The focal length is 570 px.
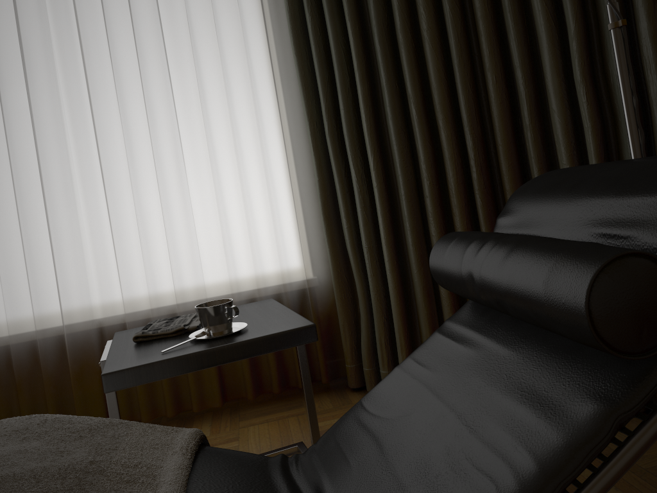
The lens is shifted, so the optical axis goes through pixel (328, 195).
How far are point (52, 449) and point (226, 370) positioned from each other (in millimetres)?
1510

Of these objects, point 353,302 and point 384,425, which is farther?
point 353,302

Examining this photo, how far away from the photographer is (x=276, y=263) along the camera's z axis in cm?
243

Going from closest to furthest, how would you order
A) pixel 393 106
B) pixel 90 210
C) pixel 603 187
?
1. pixel 603 187
2. pixel 393 106
3. pixel 90 210

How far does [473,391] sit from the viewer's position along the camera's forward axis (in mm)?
901

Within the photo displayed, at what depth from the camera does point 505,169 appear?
1.93m

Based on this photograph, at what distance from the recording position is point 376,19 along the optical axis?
209cm

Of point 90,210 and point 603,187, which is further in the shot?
point 90,210

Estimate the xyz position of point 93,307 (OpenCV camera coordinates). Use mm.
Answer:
(-958, 456, 2315)

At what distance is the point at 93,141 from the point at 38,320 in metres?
0.74

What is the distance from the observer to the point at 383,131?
219 cm

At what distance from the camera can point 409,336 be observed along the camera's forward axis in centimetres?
213

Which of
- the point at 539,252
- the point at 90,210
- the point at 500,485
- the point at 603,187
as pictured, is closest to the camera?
the point at 500,485

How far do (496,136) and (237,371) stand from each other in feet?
4.68

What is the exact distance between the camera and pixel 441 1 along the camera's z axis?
6.73 feet

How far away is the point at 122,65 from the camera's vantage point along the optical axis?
2.34m

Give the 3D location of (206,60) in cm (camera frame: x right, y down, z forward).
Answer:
(-52, -57, 240)

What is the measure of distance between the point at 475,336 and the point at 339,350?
1.48 m

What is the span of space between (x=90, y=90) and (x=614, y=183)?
2038 mm

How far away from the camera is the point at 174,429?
1096 mm

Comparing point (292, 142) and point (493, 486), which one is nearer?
point (493, 486)

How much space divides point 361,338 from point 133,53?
1506 mm

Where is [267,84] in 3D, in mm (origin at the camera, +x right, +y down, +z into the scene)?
(-262, -480, 2450)
